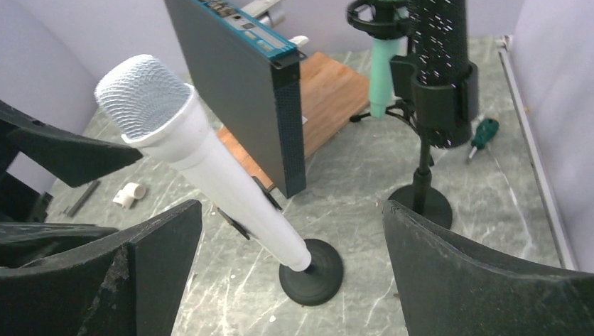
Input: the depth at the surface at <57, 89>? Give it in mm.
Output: 886 millimetres.
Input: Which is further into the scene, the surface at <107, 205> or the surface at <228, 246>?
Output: The surface at <107, 205>.
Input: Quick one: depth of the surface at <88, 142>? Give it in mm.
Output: 265 millimetres.
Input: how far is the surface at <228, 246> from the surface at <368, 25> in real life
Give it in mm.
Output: 455 millimetres.
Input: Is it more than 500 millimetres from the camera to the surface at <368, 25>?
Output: No.
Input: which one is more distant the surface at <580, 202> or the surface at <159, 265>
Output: The surface at <580, 202>.
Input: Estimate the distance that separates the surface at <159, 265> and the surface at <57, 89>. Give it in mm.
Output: 1042 millimetres.
